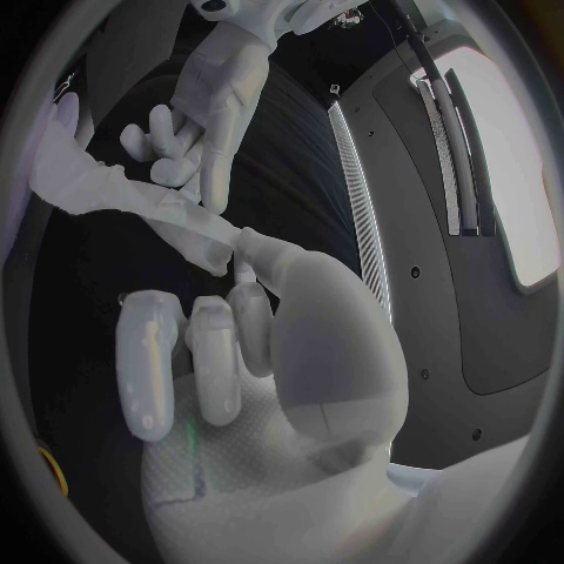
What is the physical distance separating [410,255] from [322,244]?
30.50 inches

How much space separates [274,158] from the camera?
0.894m

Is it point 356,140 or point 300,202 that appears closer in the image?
point 300,202

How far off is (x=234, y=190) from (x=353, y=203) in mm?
1311

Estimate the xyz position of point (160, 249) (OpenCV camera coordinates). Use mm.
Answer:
(-408, -89, 457)

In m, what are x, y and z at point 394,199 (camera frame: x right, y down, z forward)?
(1.079, -0.612, 1.154)

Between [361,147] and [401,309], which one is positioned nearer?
[401,309]

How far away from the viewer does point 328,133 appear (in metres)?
1.622

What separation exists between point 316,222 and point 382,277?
72.0 cm

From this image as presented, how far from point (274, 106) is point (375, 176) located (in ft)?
3.723

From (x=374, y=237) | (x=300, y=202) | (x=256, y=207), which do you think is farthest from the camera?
(x=374, y=237)

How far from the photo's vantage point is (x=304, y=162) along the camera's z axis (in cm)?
110.1

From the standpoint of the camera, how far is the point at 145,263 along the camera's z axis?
417 millimetres

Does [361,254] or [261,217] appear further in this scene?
[361,254]

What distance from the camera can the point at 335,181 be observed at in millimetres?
1394

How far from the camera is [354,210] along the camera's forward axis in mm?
1457

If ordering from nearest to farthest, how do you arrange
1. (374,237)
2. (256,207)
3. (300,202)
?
(256,207) → (300,202) → (374,237)

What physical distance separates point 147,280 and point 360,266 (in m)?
1.499

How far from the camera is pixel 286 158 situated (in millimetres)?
968

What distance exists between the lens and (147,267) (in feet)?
1.379

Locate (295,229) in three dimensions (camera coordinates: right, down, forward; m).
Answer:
(0.104, -0.241, 0.891)

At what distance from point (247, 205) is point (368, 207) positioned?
4.167ft

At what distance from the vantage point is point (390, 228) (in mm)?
1176
